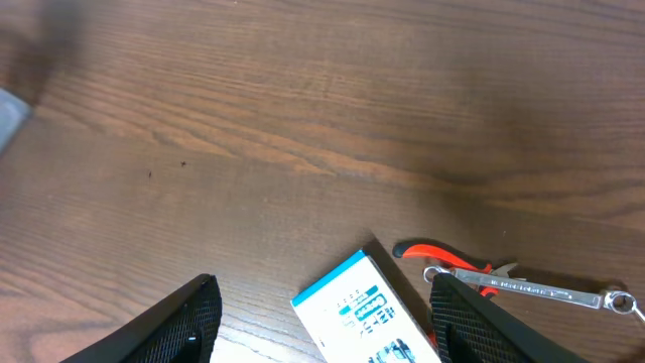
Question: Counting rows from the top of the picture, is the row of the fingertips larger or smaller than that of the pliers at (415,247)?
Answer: Larger

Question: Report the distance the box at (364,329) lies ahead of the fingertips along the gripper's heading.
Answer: ~11.1 centimeters

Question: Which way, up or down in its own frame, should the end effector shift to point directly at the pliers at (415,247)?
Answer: Down

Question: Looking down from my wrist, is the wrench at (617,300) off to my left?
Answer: No

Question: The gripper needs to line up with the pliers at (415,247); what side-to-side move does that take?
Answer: 8.3 centimeters right

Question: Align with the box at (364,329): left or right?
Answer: Right

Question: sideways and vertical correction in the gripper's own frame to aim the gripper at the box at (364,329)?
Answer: 3.4 centimeters right; 14.0 centimeters down

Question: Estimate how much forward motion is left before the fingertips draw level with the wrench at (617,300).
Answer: ~13.0 centimeters

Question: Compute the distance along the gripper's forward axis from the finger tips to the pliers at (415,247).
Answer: ~16.5 centimeters

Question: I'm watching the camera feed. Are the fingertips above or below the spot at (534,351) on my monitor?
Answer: Above

